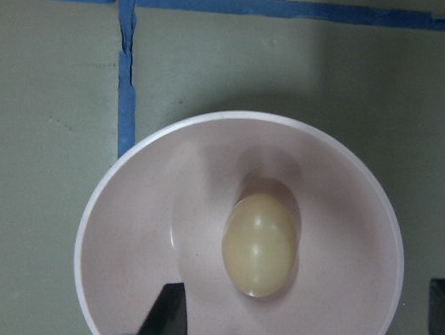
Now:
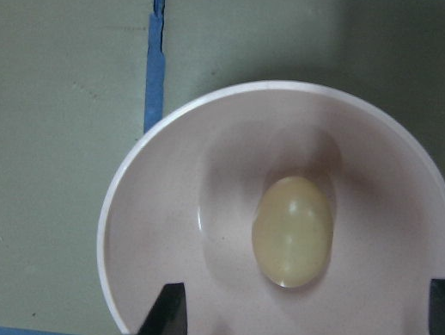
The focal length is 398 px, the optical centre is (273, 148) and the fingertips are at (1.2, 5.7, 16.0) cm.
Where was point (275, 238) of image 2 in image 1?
[244, 252]
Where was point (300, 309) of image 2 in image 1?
[270, 316]
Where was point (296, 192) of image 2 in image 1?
[261, 208]
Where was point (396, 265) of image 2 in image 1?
[355, 271]
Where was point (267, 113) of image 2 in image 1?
[231, 138]
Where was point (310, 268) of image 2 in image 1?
[277, 278]
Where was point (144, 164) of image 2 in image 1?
[117, 189]
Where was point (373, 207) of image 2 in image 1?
[333, 219]
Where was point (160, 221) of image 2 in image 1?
[135, 242]
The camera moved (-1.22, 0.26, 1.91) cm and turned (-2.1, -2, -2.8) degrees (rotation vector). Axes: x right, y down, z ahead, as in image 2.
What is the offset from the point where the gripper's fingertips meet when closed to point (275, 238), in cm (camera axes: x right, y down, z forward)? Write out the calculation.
Match in image 1: (244, 252)
Lens distortion: small
Corrected for the turn = (244, 252) rotated by (2.1, 2, 2.8) degrees = (253, 235)
Disparity in x = 253 - 275 = -22 px
Pixels from centre = 253 - 273 = -20 px
Depth = (focal length × move right - pixels from centre × move ahead) / disparity = (398 × (-1.22) - (-20) × 1.91) / (-22) = (-485.56 - (-38.2)) / (-22) = -447.36 / (-22) = 20.3 cm
Right of the camera = (x - centre x) × depth / focal length = (275 - 273) × 20.3 / 398 = 0.1 cm
Down from the camera = (y - centre y) × depth / focal length = (238 - 148) × 20.3 / 398 = 4.6 cm
Offset = (right, down, depth) - fingertips = (0.1, 4.6, 20.3) - (1.2, 5.7, 16.0) = (-1.1, -1.1, 4.3) cm
Is that point where the fingertips would close? no
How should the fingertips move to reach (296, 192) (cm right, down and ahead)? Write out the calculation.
Match in image 1: (261, 208)
Lens distortion: small
Corrected for the turn = (261, 208) rotated by (2.1, 2, 2.8) degrees = (272, 193)
Disparity in x = 272 - 296 = -24 px
Pixels from centre = 272 - 273 = -1 px
Depth = (focal length × move right - pixels from centre × move ahead) / disparity = (398 × (-1.22) - (-1) × 1.91) / (-24) = (-485.56 - (-1.91)) / (-24) = -483.65 / (-24) = 20.2 cm
Right of the camera = (x - centre x) × depth / focal length = (296 - 273) × 20.2 / 398 = 1.2 cm
Down from the camera = (y - centre y) × depth / focal length = (192 - 148) × 20.2 / 398 = 2.2 cm
Offset = (right, down, depth) - fingertips = (1.2, 2.2, 20.2) - (1.2, 5.7, 16.0) = (0.0, -3.5, 4.2) cm
Is that point where the fingertips would close? no
